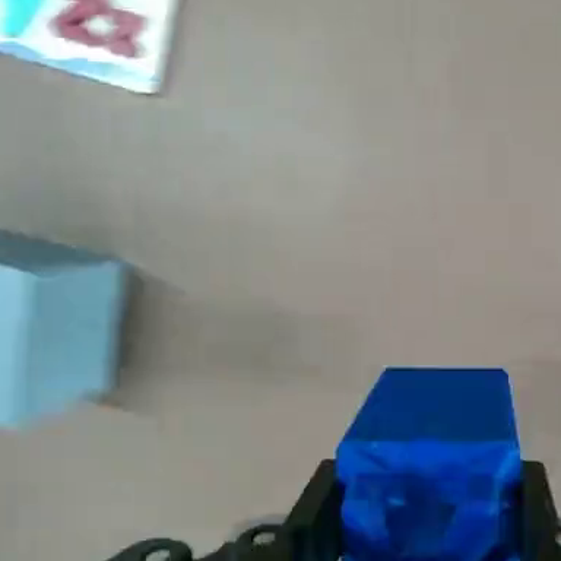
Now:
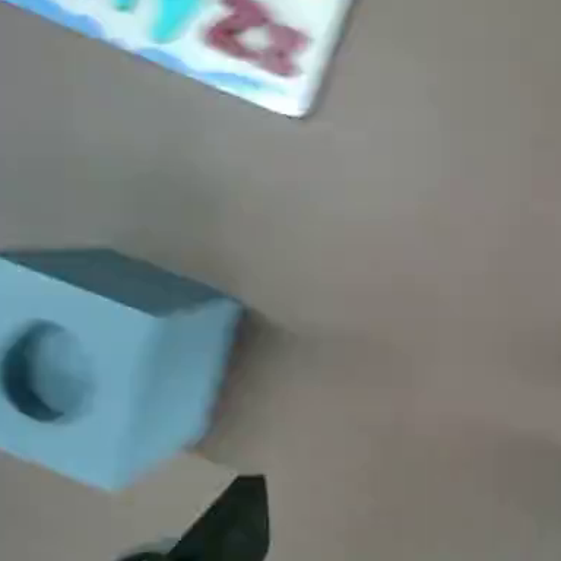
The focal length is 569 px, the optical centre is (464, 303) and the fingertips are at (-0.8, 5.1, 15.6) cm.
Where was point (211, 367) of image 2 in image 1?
[103, 324]
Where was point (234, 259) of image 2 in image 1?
[113, 227]
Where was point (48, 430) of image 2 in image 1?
out of view
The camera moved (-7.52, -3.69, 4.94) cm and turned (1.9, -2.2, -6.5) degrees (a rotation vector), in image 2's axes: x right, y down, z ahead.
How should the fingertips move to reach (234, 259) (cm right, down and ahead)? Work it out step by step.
Same point in image 1: (113, 227)
Lens distortion: small
Without the rotation = (113, 227) rotated by (-1.9, 2.2, 6.5) degrees = (153, 211)
Disparity in x = 153 - 234 = -81 px
Pixels from centre = 153 - 464 = -311 px
Depth = (focal length · move right - pixels from centre · move ahead) / disparity = (569 · (-7.52) - (-311) · 4.94) / (-81) = (-4278.88 - (-1536.34)) / (-81) = -2742.54 / (-81) = 33.9 cm
Right of the camera = (x - centre x) · depth / focal length = (234 - 464) · 33.9 / 569 = -13.7 cm
Down from the camera = (y - centre y) · depth / focal length = (259 - 303) · 33.9 / 569 = -2.6 cm
Offset = (right, down, depth) - fingertips = (-13.7, -2.6, 33.9) - (-0.8, 5.1, 15.6) = (-12.9, -7.7, 18.3) cm
Would closing now pinch that exact spot? no
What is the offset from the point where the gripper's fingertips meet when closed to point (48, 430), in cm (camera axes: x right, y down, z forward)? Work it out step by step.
Same point in image 1: out of view, so can't triangulate
Depth ≈ 26.7 cm
Right of the camera ≈ -19.7 cm
Down from the camera ≈ 6.0 cm
Offset = (right, down, depth) - fingertips = (-19.7, 6.0, 26.7) - (-0.8, 5.1, 15.6) = (-18.9, 0.9, 11.1) cm
Would closing now pinch that exact spot? no
